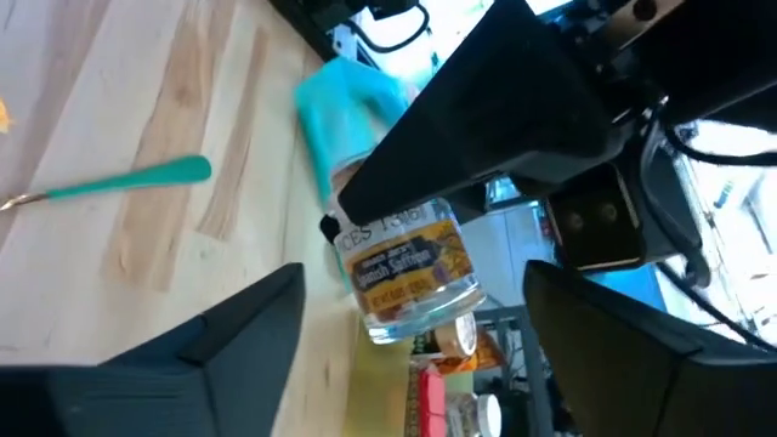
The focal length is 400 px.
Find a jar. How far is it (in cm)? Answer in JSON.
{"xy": [408, 271], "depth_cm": 12.1}
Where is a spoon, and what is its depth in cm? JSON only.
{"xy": [185, 170], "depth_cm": 28.8}
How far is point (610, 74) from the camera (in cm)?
11.7
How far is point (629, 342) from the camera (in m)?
0.073
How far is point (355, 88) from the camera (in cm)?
51.4
